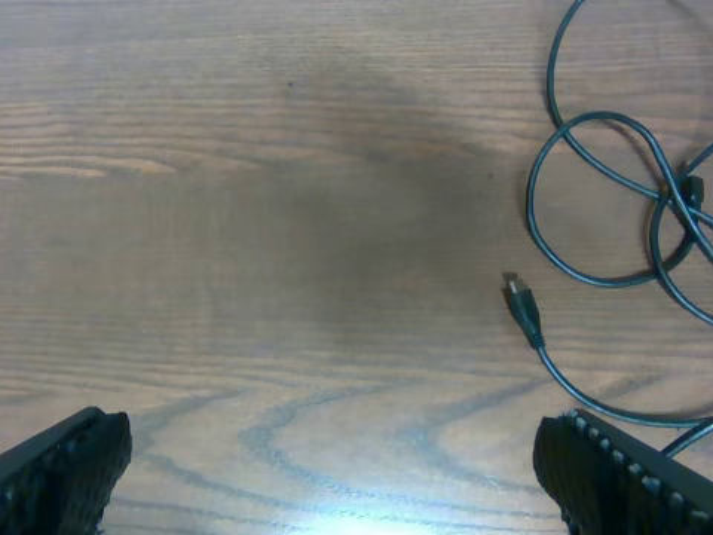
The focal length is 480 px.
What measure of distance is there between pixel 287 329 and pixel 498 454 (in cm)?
17.2

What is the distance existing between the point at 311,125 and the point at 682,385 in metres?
0.342

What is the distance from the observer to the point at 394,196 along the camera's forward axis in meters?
0.391

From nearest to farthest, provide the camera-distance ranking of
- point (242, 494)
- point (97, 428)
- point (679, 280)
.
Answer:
point (97, 428), point (242, 494), point (679, 280)

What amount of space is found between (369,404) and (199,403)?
0.123 meters

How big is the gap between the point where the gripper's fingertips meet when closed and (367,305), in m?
0.270

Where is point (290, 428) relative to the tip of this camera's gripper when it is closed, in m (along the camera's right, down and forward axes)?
(-0.042, 0.080, 0.245)

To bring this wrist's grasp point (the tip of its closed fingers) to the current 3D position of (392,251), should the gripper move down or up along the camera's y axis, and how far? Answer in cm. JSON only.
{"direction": "up", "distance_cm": 4.6}

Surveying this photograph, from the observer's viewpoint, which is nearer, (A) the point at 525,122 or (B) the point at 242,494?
(B) the point at 242,494

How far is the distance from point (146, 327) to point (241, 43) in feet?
0.886

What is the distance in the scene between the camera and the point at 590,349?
0.352 metres

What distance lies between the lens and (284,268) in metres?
0.375

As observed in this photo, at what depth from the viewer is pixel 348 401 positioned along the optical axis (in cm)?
34.5

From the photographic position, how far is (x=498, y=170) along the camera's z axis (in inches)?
15.59

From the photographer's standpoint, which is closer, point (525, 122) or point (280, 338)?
point (280, 338)

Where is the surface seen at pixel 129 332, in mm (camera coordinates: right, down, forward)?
(-174, 50, 362)

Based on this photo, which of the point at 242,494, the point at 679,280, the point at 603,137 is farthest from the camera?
the point at 603,137

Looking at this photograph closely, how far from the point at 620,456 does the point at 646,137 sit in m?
0.391

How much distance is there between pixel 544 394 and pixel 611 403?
45mm

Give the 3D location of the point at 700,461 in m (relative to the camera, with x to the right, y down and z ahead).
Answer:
(0.230, 0.130, 0.329)

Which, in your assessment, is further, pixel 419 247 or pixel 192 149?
pixel 192 149

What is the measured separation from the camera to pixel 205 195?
0.395 meters

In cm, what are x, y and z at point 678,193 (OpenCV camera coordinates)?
(24.4, -5.6, 37.4)

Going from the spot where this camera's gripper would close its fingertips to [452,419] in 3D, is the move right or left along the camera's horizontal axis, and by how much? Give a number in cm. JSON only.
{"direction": "right", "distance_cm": 7.2}

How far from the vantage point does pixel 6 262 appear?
38.2 centimetres

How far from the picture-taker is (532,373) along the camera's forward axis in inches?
13.70

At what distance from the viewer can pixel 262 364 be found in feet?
1.159
